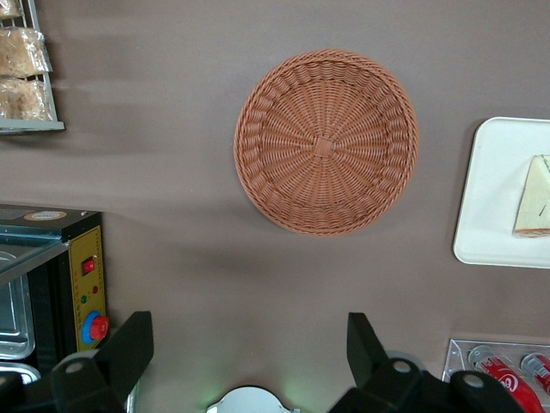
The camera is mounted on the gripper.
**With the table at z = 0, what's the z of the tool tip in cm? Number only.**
45.1

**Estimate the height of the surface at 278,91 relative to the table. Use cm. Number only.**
2.7

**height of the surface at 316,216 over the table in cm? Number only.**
2.7

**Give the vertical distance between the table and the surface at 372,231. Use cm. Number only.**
0.0

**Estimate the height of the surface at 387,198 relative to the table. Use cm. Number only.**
5.0

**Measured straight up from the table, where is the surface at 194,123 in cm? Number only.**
0.0

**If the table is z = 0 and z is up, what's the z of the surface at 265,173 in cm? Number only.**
1.6

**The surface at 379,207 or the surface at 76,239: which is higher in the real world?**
surface at 76,239

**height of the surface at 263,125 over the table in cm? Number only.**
1.7

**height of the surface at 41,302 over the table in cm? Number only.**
13.5

